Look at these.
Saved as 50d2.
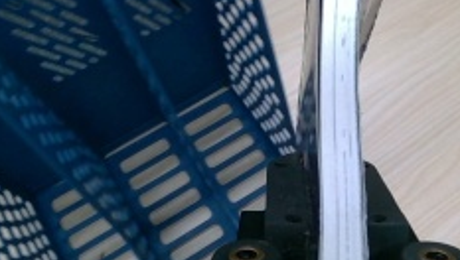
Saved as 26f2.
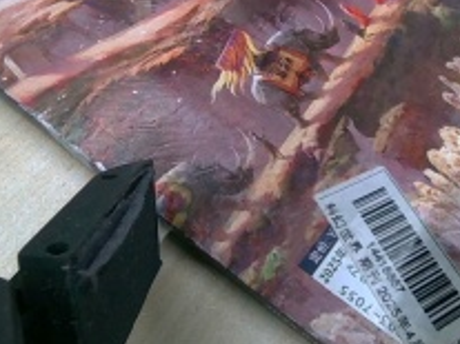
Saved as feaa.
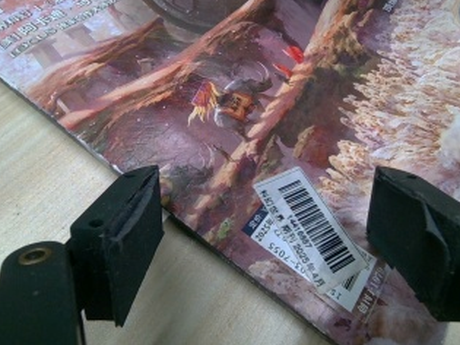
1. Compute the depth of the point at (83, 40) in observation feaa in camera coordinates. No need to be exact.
15 centimeters
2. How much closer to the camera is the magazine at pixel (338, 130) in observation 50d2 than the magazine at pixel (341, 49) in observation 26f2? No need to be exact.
7 centimeters
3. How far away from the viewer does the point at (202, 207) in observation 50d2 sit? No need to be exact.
46 centimeters
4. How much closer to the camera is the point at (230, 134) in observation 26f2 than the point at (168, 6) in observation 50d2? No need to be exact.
25 centimeters
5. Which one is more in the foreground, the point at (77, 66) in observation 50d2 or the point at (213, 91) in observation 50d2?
the point at (77, 66) in observation 50d2
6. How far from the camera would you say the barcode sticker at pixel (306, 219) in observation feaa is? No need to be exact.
12 centimeters
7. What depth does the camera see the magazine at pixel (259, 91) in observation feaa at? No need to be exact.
15 centimeters
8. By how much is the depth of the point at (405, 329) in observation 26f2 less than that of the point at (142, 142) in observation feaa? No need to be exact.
2 centimeters
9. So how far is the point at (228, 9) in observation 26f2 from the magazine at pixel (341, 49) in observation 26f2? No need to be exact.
4 centimeters
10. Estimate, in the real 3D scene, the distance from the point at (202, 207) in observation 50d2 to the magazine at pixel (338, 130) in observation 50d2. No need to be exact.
40 centimeters
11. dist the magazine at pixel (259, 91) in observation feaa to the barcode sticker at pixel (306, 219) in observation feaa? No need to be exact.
7 centimeters
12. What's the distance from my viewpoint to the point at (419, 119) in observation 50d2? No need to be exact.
47 centimeters
